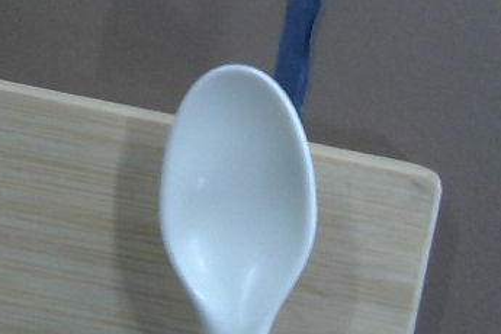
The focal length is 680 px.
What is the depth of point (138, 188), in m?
0.159
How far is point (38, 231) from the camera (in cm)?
15.8
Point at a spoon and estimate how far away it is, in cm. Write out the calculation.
Pixel: (238, 204)
Opposite edges: (166, 246), (311, 246)
Size in the image = 311 - 166 = 145 px
Actual size ~ 3.2 cm
Depth = focal length * actual size / size in the image = 680 * 3.2 / 145 = 15.0 cm
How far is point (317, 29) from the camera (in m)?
0.179
